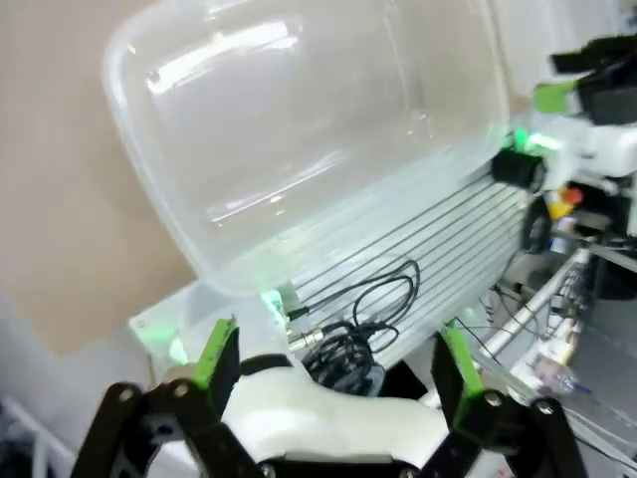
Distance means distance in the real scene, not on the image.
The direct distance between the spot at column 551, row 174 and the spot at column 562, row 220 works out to 24 centimeters.
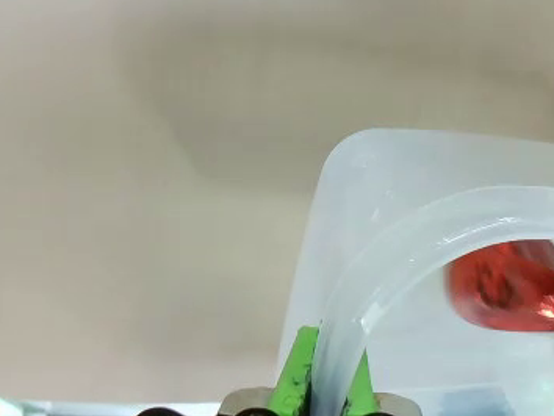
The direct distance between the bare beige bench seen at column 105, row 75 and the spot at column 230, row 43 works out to 7 centimeters.
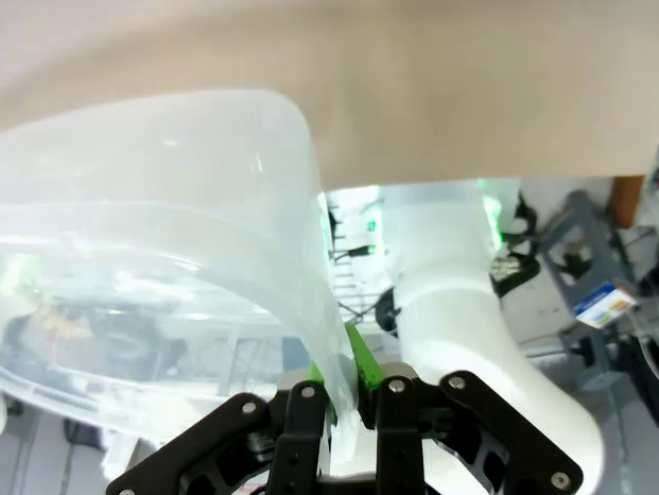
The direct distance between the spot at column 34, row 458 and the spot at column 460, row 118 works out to 389 centimeters.
